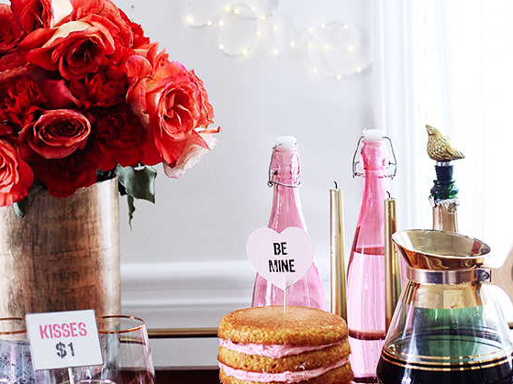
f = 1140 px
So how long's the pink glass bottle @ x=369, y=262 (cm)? 33
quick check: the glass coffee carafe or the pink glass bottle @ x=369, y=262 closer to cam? glass coffee carafe
